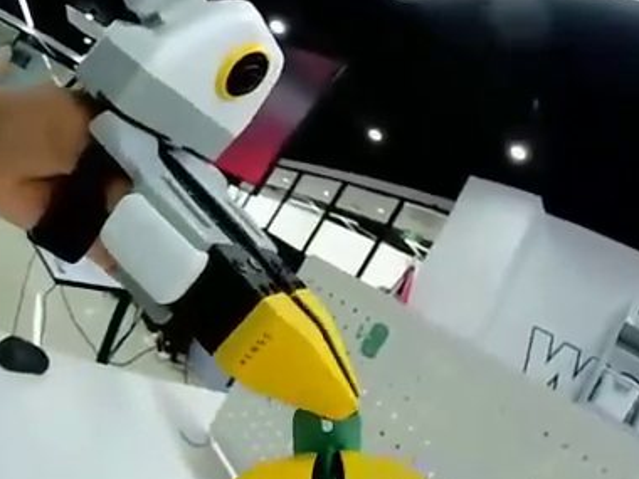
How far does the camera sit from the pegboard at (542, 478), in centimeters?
Somewhere near 22.6 cm.
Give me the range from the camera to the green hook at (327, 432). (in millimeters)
It's 113 mm away.
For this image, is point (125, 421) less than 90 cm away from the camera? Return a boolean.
True
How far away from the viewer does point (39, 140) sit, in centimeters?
Roughly 10.4 cm from the viewpoint.
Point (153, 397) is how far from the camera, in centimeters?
Around 55.7 cm.
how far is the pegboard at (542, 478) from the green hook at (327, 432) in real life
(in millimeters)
Close to 278 mm.
